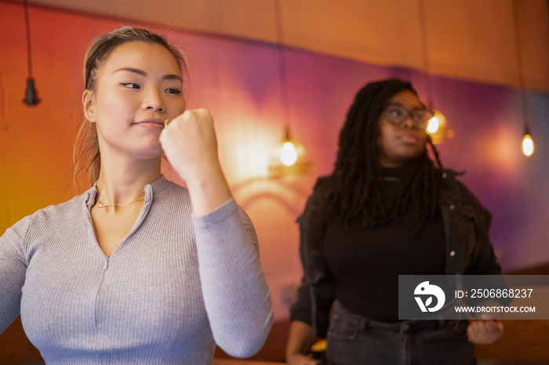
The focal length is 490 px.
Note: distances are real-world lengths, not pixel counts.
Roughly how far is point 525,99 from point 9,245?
5.29m

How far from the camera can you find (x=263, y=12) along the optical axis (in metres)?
4.12

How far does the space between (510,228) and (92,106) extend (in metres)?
4.63

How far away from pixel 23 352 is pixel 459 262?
2.34 m

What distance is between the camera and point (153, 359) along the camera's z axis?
0.96m

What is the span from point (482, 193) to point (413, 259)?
132 inches

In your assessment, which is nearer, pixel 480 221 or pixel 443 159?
pixel 480 221

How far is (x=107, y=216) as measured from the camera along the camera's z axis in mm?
1141

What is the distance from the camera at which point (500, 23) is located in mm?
5051

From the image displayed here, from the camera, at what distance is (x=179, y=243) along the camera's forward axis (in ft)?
3.31

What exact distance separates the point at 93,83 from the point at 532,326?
3647 millimetres

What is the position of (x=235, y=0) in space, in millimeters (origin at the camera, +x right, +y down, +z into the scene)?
(-315, -1478, 3979)

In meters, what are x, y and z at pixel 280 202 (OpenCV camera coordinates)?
(0.05, 0.17, 4.11)

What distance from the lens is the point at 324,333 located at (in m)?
2.08

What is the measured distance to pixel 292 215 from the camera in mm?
4164

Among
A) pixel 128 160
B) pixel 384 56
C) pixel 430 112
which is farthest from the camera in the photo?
pixel 384 56

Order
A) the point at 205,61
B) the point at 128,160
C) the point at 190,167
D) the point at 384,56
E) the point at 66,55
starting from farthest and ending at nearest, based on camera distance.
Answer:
the point at 384,56, the point at 205,61, the point at 66,55, the point at 128,160, the point at 190,167

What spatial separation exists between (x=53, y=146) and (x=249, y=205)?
155 centimetres

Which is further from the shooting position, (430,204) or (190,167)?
(430,204)

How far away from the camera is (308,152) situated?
427cm

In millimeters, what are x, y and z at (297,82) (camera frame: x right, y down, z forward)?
(199, -860, 4219)

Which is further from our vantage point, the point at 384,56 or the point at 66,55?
the point at 384,56

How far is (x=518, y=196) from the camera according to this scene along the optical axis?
4.99 metres
